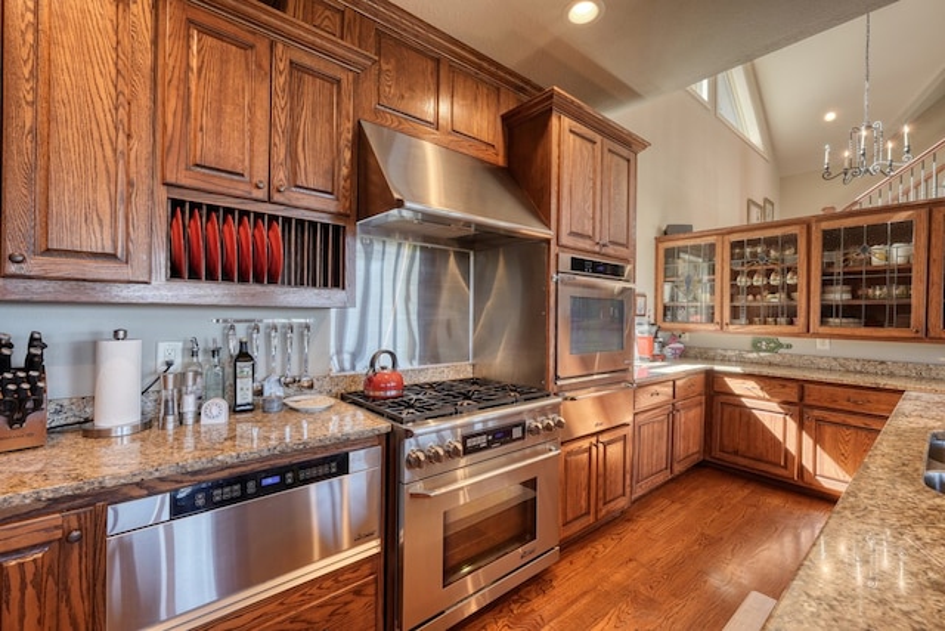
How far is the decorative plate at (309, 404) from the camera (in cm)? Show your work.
Edge pixels: (284, 403), (334, 403)
Actual size ≈ 21.5 cm
Size in the image = 334 - 284 = 50 px
Focal length ≈ 430 px
Depth = focal length · actual size / size in the image = 430 · 21.5 / 50 = 184.9 cm
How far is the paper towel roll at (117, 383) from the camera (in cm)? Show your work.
Edge pixels: (118, 339), (116, 426)
Actual size ≈ 29.1 cm
Size in the image = √((118 - 116)² + (426 - 339)²) = 87 px
Depth = focal length · actual size / size in the image = 430 · 29.1 / 87 = 143.8 cm
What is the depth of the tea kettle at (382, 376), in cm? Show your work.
Edge pixels: (383, 349), (383, 398)
Actual size ≈ 23.2 cm
Size in the image = 398 - 349 = 49 px
Depth = focal length · actual size / size in the image = 430 · 23.2 / 49 = 203.6 cm
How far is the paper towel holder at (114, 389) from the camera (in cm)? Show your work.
Edge pixels: (116, 329), (116, 437)
Actual size ≈ 35.8 cm
Size in the image = 437 - 329 = 108 px
Depth = focal length · actual size / size in the image = 430 · 35.8 / 108 = 142.5 cm
